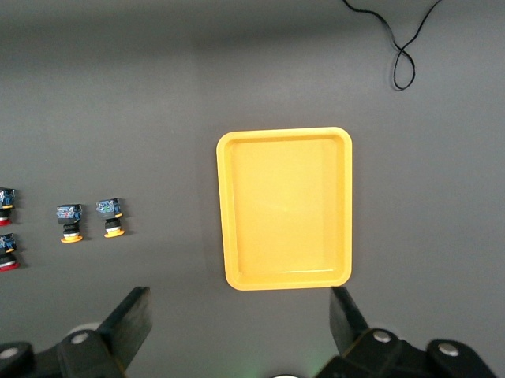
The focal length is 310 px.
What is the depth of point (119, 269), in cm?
68.1
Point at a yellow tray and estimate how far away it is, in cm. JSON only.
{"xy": [286, 179], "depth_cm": 63.7}
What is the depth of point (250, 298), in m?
0.687
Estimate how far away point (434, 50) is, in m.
0.590
